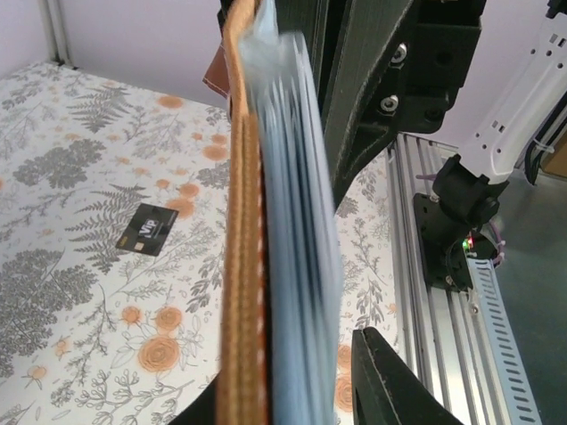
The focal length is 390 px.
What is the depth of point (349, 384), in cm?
41.6
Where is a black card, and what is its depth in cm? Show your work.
Location: (144, 235)
Opposite edges: (130, 221), (166, 238)
Apparent size = sqrt((166 - 130)^2 + (238 - 221)^2) = 40 px
True size: about 5.3 cm
Distance from the camera = focal length * true size / apparent size = 390 * 5.3 / 40 = 51.7 cm
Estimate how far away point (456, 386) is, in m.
0.445
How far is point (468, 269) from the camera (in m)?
0.575
